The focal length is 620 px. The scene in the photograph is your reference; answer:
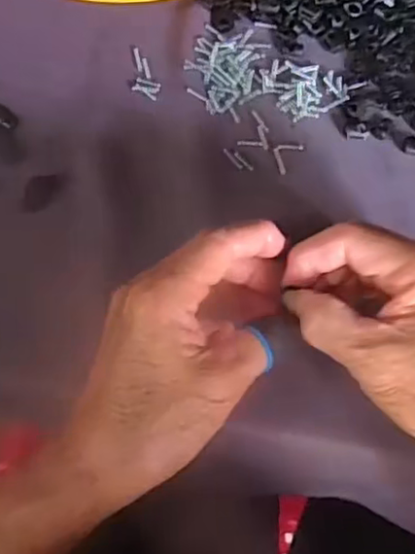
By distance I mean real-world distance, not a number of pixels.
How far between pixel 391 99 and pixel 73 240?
0.215 meters

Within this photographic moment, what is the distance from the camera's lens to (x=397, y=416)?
275mm

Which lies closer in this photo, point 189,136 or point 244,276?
point 244,276

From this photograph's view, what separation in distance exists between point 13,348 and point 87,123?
0.456ft

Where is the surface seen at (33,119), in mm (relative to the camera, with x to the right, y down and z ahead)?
(-106, -97, 369)

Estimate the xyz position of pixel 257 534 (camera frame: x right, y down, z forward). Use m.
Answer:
(0.036, 0.186, 0.476)

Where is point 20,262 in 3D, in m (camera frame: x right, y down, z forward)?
(-0.106, -0.009, 0.350)

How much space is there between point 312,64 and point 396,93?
0.184 ft

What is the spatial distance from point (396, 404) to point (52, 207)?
212 millimetres

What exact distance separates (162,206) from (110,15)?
0.142 metres

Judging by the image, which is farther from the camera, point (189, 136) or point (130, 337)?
point (189, 136)

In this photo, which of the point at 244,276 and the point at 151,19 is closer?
the point at 244,276

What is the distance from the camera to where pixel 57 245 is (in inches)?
13.80

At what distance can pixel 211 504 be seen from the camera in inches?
18.76

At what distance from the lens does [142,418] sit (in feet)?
0.838

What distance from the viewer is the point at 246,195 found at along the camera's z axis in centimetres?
36.3

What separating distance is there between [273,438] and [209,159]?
163mm

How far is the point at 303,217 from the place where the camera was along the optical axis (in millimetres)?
361

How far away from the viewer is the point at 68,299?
34.2 centimetres

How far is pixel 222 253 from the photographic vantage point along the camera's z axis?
275 mm

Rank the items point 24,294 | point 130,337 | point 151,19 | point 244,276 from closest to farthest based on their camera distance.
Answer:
point 130,337 → point 244,276 → point 24,294 → point 151,19

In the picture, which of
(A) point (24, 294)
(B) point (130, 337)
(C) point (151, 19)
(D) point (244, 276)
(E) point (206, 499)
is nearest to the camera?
(B) point (130, 337)

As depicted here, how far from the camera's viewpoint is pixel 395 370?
0.267 m
